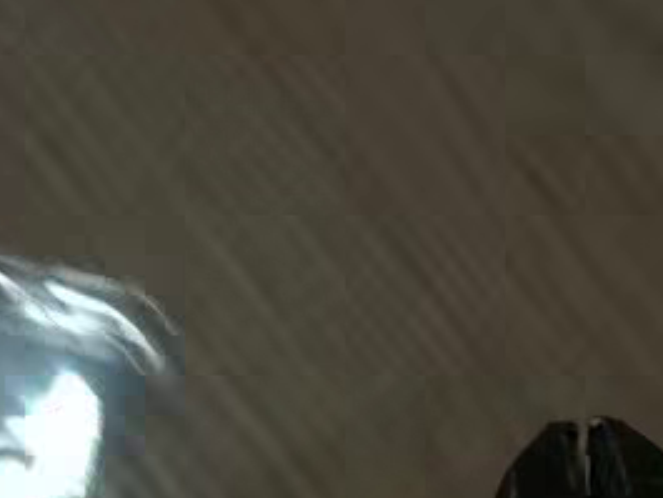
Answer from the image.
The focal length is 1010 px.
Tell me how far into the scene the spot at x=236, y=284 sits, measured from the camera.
13.1 centimeters.

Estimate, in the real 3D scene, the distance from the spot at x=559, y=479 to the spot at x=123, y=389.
5.8 centimeters.

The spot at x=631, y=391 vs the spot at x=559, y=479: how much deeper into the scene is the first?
3.4 centimeters.

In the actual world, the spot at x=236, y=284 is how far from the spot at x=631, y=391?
5.2 centimeters.

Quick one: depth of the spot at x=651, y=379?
12.5 centimeters.

